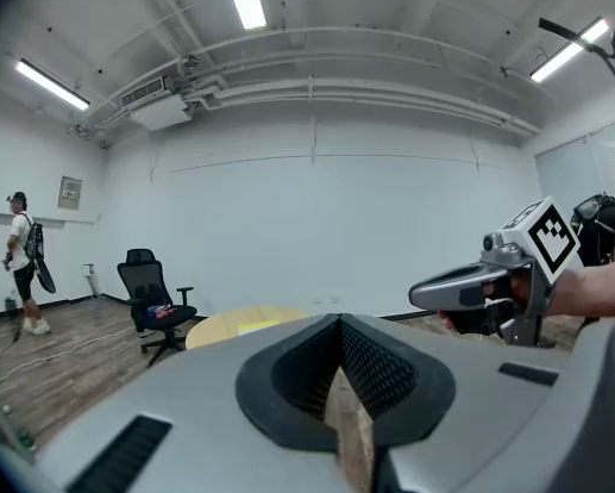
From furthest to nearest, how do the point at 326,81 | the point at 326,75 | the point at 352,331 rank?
the point at 326,75, the point at 326,81, the point at 352,331

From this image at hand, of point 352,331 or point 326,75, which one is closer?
point 352,331

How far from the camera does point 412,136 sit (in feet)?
6.43

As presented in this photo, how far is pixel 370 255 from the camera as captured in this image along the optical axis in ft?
6.82

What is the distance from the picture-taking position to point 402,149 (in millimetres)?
1980

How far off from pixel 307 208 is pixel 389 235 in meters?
1.06

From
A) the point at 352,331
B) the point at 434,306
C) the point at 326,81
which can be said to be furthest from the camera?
the point at 326,81

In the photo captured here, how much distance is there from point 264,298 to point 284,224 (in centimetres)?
94.9

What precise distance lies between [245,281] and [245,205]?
0.95 metres

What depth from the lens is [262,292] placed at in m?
2.23

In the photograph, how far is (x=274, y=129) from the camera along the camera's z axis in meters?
2.15

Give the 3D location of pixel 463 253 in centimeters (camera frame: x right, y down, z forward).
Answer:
(213.5, 13.3, 194.2)

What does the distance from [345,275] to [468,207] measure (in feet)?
6.61

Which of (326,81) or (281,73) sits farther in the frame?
(281,73)

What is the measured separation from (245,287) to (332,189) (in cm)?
162.4

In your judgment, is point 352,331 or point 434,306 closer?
point 352,331

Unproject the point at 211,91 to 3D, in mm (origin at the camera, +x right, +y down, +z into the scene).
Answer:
(-1224, -1788, 1613)

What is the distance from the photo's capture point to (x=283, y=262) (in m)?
2.19

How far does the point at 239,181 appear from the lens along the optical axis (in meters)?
2.21

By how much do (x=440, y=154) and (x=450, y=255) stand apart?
1.46 meters

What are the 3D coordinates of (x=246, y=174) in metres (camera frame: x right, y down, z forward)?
(-0.800, -0.910, 2.197)

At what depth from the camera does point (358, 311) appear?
2129mm

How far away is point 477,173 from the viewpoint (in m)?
1.86
